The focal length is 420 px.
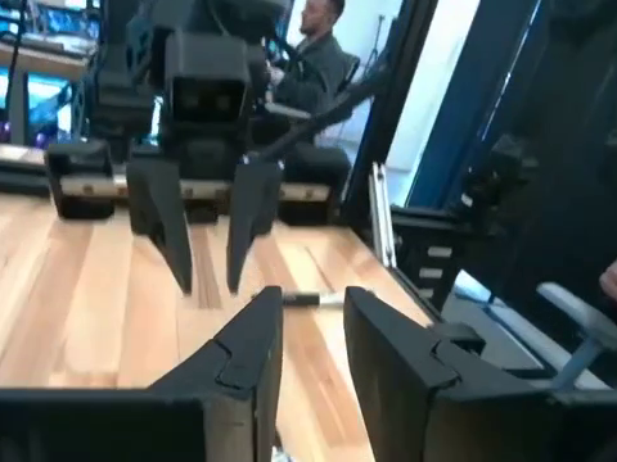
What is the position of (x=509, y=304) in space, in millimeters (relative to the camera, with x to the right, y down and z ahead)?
(1141, 423, 2450)

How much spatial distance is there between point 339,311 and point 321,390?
0.122 m

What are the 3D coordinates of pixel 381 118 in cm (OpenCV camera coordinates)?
(10.0, -15.6, 58.9)

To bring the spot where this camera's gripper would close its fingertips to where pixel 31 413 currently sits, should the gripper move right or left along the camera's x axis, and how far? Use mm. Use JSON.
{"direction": "left", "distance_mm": 26}

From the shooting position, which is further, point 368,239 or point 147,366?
point 368,239

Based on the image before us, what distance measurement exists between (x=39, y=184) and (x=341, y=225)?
421 mm

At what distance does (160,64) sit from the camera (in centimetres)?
24.0

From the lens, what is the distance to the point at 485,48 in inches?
99.85

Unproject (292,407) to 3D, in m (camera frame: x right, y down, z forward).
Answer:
(-0.012, 0.131, 0.306)

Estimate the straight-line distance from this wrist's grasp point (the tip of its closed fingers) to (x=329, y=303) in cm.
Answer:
34.1

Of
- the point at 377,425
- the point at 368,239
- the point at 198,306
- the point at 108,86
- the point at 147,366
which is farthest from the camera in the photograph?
the point at 368,239

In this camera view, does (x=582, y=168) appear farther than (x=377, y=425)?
Yes

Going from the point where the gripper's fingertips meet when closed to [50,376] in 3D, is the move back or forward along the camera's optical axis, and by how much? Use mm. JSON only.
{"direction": "forward", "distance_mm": 162}

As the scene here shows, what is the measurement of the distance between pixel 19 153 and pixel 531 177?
0.797 metres

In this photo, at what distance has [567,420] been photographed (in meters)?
0.038

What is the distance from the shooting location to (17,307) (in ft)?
1.055

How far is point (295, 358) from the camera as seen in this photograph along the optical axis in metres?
0.355

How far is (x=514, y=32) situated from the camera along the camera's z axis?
2342mm

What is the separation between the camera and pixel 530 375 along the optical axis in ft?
6.464

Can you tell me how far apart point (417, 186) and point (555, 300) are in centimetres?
244.8

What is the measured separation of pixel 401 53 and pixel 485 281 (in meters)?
2.319

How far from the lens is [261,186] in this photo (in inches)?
9.91

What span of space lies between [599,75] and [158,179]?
65.7 centimetres

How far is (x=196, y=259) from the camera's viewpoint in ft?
1.510

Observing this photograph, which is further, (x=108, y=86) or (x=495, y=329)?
(x=495, y=329)

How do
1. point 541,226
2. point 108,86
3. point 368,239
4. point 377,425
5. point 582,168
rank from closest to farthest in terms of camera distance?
point 377,425 < point 108,86 < point 368,239 < point 582,168 < point 541,226

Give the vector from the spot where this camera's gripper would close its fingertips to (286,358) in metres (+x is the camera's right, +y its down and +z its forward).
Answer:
(-0.021, 0.088, 0.242)
